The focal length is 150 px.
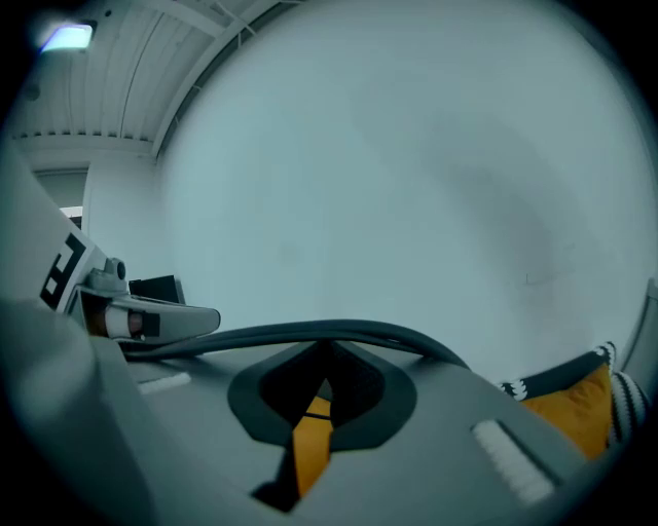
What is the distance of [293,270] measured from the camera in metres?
0.435

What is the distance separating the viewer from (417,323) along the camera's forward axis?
30.7 centimetres

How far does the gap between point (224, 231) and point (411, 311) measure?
705 mm

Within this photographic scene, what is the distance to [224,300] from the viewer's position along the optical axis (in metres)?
0.654

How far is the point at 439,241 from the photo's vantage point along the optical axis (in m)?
0.268

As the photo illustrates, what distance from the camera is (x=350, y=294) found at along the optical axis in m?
0.370

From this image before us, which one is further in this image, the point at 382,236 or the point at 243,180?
the point at 243,180

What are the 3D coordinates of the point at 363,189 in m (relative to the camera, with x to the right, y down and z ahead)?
(0.074, -0.154, 0.318)

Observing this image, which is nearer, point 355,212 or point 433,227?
point 433,227

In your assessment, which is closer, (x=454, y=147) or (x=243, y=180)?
(x=454, y=147)

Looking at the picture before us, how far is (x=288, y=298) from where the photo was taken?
460 mm

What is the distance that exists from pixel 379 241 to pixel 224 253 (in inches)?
24.15

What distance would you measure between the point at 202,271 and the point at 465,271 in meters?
1.107

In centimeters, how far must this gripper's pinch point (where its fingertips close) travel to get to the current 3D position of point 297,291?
34.6

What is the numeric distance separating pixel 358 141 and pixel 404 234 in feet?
0.778

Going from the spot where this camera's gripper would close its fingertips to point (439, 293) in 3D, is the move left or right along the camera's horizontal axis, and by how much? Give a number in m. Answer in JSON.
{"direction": "right", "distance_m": 0.235}

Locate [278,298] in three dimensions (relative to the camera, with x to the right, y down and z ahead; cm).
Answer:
(-16.6, 12.4, 48.0)

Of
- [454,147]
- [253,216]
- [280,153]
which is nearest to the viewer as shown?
[454,147]

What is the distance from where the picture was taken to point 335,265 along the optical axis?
14.77 inches

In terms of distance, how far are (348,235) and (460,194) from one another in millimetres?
250

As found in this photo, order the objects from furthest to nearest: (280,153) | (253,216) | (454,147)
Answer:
(253,216), (280,153), (454,147)

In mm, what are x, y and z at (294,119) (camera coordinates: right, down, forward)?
(-103, -415, 360)

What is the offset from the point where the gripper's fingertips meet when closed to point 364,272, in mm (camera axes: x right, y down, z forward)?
(86, -24, 240)

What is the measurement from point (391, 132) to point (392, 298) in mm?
369

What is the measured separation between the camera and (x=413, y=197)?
0.908 ft

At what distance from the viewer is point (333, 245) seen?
368 mm

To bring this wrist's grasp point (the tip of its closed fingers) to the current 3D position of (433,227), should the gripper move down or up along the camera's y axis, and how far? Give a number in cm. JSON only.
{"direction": "up", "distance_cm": 11.7}
